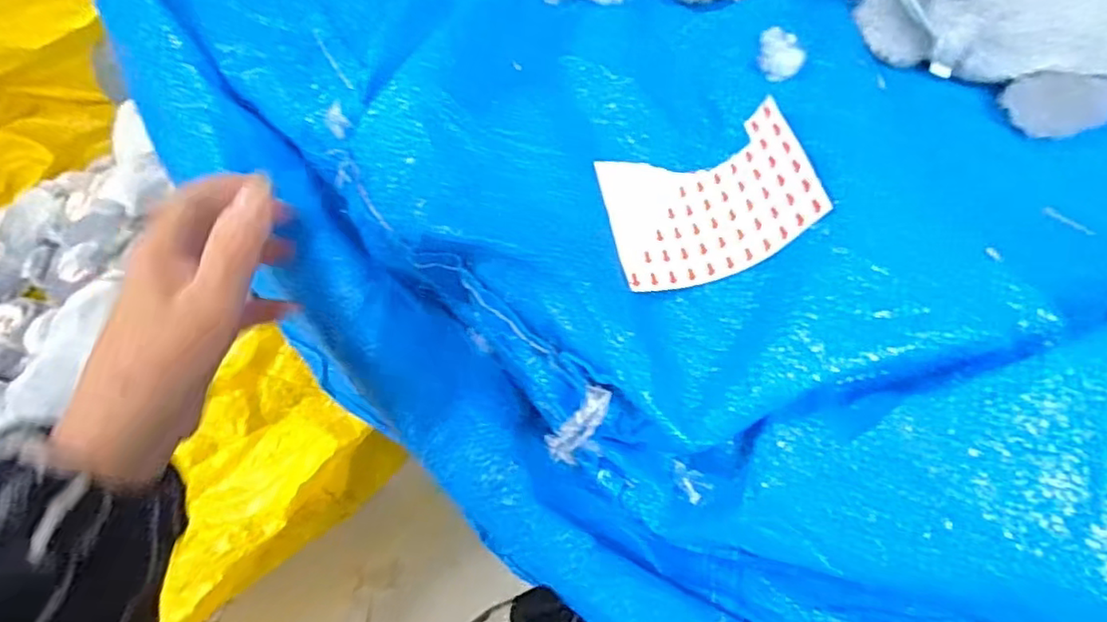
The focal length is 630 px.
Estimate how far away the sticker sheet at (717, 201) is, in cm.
29.5
